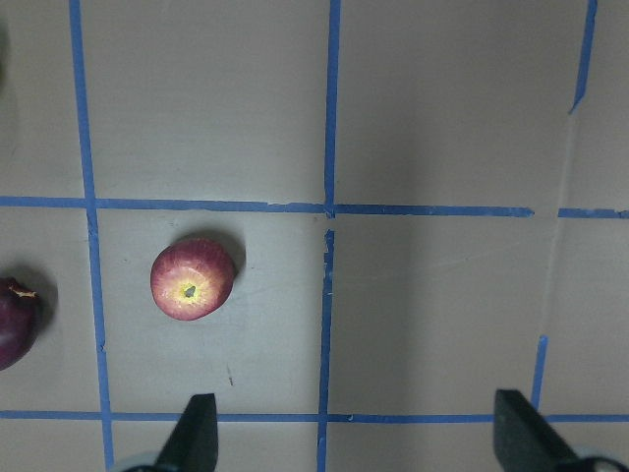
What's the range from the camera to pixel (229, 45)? roughly 42.5 centimeters
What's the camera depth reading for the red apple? roughly 40.8 centimeters
